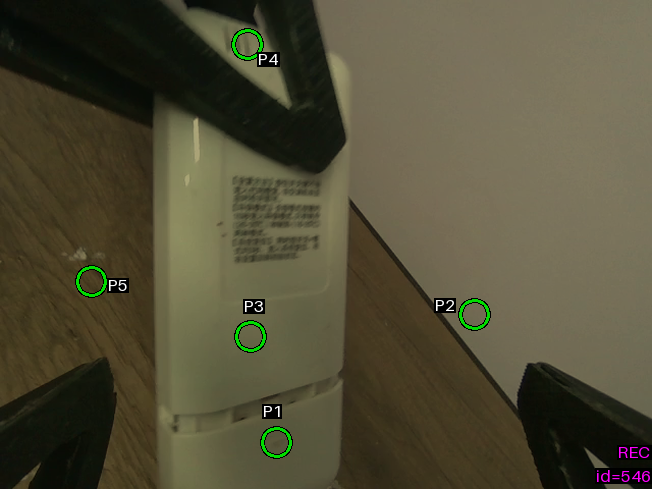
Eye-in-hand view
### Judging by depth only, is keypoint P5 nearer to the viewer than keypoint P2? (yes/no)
Yes.

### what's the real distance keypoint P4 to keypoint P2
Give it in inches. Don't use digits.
Twenty-one inches.

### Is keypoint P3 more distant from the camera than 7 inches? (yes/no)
No.

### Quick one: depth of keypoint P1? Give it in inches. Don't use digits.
Four inches.

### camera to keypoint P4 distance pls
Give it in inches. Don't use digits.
Four inches.

